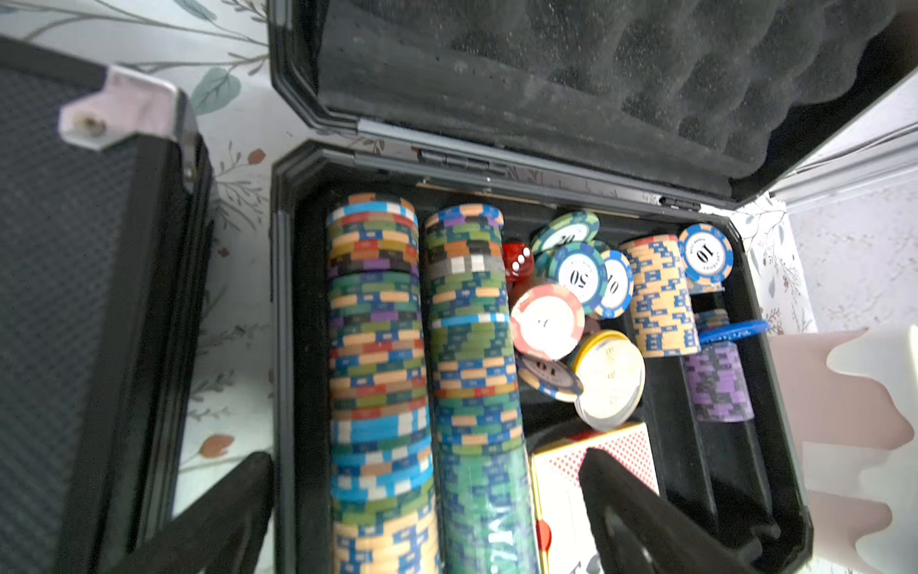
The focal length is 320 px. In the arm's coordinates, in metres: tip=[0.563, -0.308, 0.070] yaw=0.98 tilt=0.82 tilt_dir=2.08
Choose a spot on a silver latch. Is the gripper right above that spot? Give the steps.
Silver latch: pixel (138, 104)
Spot straight below the gripper: (422, 456)
Offset right in the picture ≈ -0.085 m
Offset up in the picture ≈ 0.089 m
Picture right, in the arm's axes = (cos(yaw), sin(yaw)) = (cos(0.98), sin(0.98)) = (0.557, 0.830)
Picture up, in the arm's axes = (-sin(yaw), cos(yaw)) = (-0.830, 0.557)
Move = offset right × picture right + offset up × picture up = -0.085 × (0.557, 0.830) + 0.089 × (-0.830, 0.557) = (-0.121, -0.021) m
New position = tip + move = (0.563, -0.308) + (-0.121, -0.021) = (0.442, -0.329) m
Length of the move = √((-0.121)² + (-0.021)²) = 0.123 m
Lined up (within 0.02 m)? 0.123 ≥ 0.02, so no
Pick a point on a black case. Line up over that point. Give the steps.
Black case: pixel (728, 473)
Spot straight below the gripper: (422, 456)
Offset right in the picture ≈ 0.234 m
Offset up in the picture ≈ -0.039 m
Picture right, in the arm's axes = (cos(yaw), sin(yaw)) = (cos(0.98), sin(0.98)) = (0.557, 0.830)
Picture up, in the arm's axes = (-sin(yaw), cos(yaw)) = (-0.830, 0.557)
Move = offset right × picture right + offset up × picture up = 0.234 × (0.557, 0.830) + (-0.039) × (-0.830, 0.557) = (0.163, 0.172) m
New position = tip + move = (0.563, -0.308) + (0.163, 0.172) = (0.726, -0.136) m
Length of the move = √(0.163² + 0.172²) = 0.237 m
Lined up before moving (within 0.02 m)? 0.237 ≥ 0.02, so no
